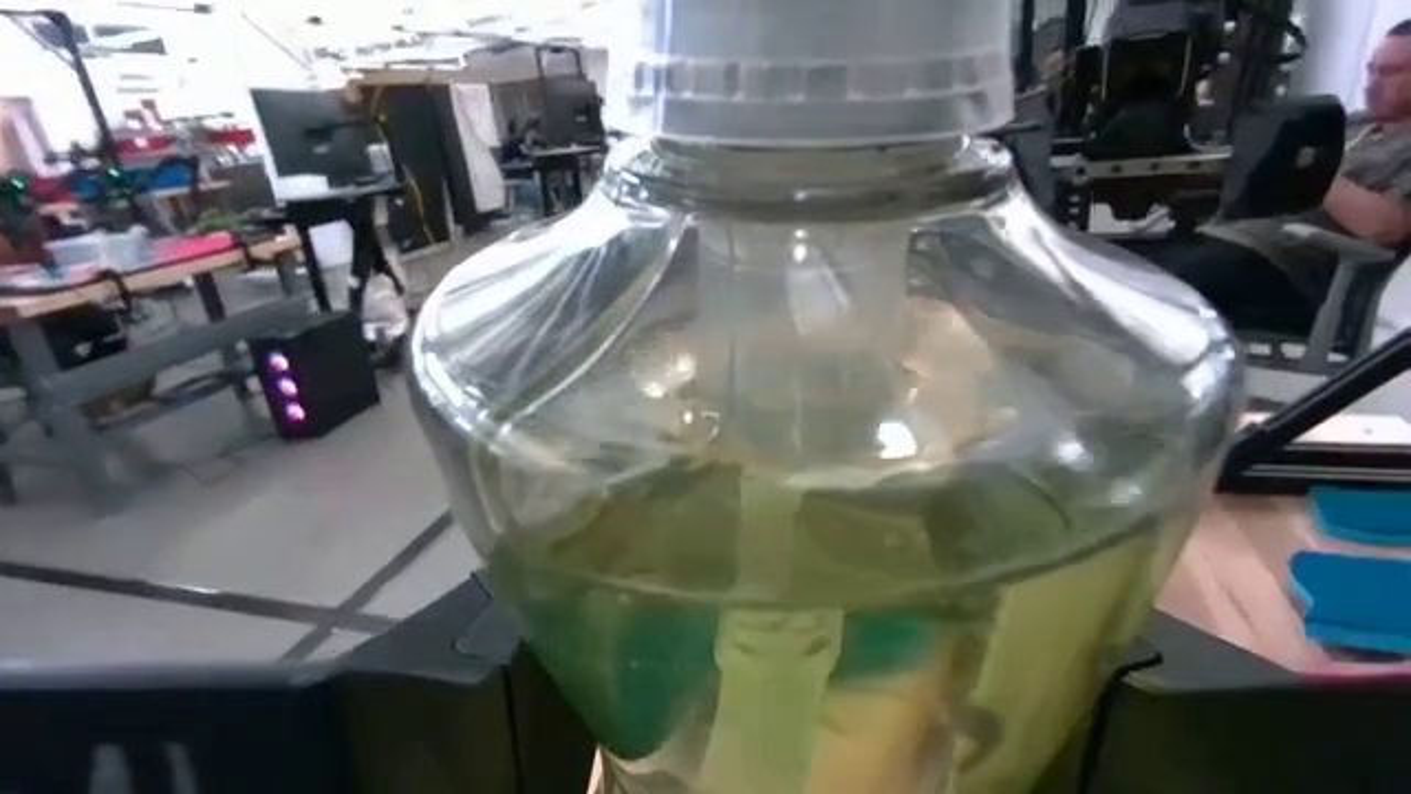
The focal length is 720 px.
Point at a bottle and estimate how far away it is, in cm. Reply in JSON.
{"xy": [825, 409], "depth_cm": 5.3}
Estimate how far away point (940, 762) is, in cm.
6.0
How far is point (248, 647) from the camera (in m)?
2.080
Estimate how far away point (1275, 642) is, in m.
0.519
